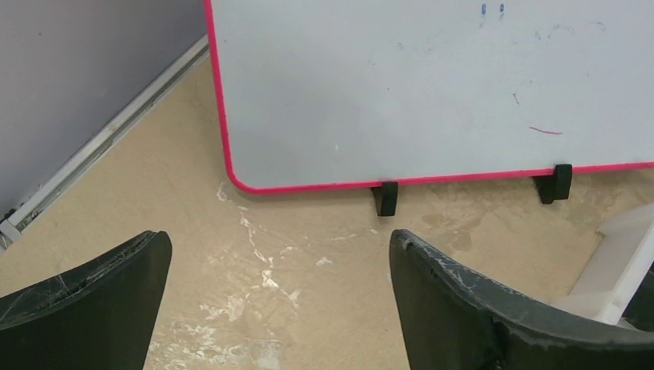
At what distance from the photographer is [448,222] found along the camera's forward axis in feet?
1.283

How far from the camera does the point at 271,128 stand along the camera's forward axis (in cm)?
33.9

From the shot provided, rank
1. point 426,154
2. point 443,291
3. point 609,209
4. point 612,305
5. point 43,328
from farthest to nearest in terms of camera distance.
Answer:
point 609,209 > point 426,154 > point 612,305 > point 443,291 > point 43,328

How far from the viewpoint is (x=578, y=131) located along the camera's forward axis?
0.363 m

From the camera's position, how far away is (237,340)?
1.130 feet

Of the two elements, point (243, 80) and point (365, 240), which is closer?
point (243, 80)

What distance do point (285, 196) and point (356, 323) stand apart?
0.401 feet

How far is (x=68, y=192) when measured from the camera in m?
0.369

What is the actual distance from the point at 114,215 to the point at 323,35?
0.773 ft

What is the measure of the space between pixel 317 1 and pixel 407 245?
22.9 centimetres

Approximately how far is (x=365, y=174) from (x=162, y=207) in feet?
0.588

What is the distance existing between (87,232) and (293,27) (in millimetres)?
246

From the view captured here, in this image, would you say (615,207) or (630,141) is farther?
(615,207)

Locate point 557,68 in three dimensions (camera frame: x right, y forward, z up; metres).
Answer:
(0.177, 0.338, 0.090)

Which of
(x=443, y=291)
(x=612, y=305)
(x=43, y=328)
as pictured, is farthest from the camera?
(x=612, y=305)

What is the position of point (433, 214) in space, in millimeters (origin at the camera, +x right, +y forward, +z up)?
(94, 393, -26)

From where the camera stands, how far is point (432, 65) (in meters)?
0.328

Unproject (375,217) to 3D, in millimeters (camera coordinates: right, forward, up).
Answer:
(42, 387, -28)

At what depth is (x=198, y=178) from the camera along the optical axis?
384 millimetres

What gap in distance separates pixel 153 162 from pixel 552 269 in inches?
14.40

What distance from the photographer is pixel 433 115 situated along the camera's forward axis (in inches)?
13.61

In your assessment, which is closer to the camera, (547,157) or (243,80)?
(243,80)

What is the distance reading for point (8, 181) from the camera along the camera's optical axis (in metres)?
0.370
